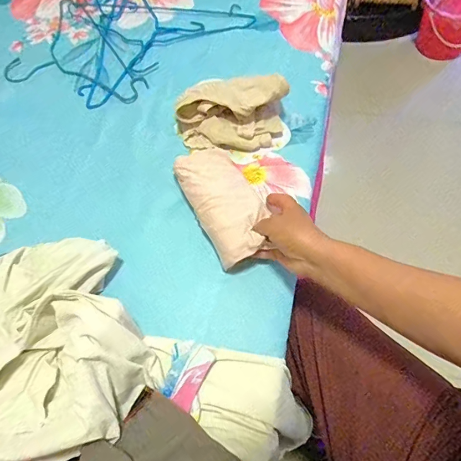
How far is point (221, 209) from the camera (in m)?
0.496
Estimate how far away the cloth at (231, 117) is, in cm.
58.7
